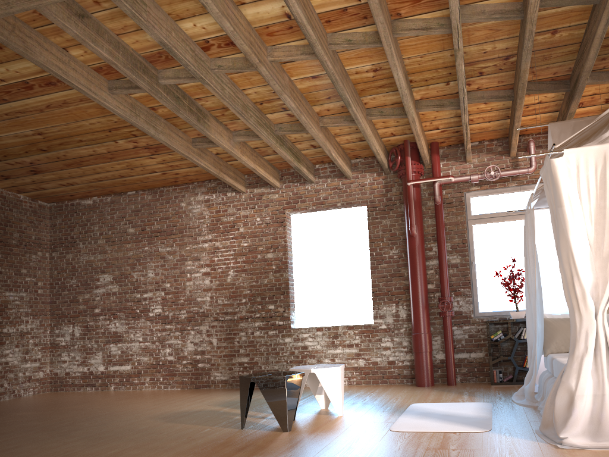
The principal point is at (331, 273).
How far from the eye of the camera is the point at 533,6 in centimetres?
406

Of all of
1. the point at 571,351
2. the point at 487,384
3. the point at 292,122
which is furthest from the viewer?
the point at 487,384

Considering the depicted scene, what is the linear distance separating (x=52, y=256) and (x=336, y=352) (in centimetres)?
552

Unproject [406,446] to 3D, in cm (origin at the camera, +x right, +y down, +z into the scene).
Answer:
(56, 127, 386)

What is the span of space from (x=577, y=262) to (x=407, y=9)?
8.33 feet

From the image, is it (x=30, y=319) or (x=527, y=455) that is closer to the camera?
(x=527, y=455)

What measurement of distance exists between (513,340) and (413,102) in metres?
3.46

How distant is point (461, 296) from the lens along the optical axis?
7356 millimetres

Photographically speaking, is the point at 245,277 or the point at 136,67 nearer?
the point at 136,67

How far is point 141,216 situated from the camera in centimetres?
894

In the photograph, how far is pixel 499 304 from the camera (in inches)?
287

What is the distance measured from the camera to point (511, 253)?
7.30m

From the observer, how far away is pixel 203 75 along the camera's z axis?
490 centimetres

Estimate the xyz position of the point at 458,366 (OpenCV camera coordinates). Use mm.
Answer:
(1781, 1284, 7298)

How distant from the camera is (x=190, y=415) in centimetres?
582

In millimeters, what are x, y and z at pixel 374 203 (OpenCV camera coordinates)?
(647, -1053, 7817)

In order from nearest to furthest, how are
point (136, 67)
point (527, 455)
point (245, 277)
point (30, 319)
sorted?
point (527, 455)
point (136, 67)
point (245, 277)
point (30, 319)

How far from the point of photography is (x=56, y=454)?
14.0 ft

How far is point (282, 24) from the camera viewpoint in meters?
4.59

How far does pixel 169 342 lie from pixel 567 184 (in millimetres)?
6725

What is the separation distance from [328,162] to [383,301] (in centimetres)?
228

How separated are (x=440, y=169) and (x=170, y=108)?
3738 millimetres

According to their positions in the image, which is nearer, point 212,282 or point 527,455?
point 527,455
